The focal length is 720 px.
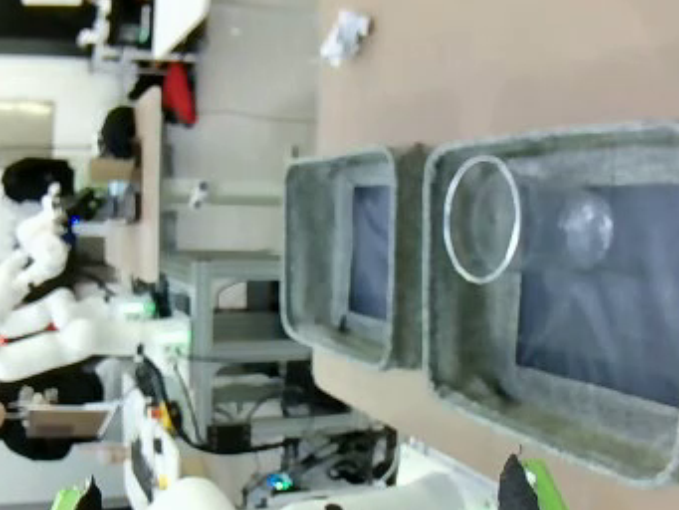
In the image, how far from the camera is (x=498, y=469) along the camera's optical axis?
0.66 metres

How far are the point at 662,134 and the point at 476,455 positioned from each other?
0.39 meters

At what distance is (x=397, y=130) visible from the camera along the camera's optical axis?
83.9 cm

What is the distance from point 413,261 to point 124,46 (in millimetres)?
4904

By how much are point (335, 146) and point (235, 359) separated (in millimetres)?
1328

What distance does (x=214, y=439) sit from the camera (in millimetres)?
2286

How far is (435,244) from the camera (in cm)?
63.2

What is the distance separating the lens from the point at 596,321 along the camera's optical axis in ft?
1.79

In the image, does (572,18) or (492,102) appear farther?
(492,102)

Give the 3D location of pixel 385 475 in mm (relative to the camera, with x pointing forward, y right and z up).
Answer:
(2684, 181, -828)

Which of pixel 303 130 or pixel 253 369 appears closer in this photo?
pixel 253 369

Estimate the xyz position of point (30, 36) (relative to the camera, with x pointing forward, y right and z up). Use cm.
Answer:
(568.5, -259.2, 189.8)

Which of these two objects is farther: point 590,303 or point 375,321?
point 375,321

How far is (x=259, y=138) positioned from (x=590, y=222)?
3.34 metres

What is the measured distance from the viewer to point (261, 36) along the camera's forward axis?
12.478ft

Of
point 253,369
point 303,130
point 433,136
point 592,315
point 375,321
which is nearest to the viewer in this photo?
point 592,315

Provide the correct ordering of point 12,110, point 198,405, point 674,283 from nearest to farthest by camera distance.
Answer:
point 674,283 → point 198,405 → point 12,110

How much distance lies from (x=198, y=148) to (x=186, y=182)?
2826 millimetres

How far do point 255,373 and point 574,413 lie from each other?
7.040ft

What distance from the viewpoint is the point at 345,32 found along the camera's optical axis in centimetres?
91.0

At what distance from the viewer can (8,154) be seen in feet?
18.63

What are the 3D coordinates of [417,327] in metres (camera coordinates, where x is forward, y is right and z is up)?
(0.696, 0.075, -0.069)

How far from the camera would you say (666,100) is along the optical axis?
0.49m
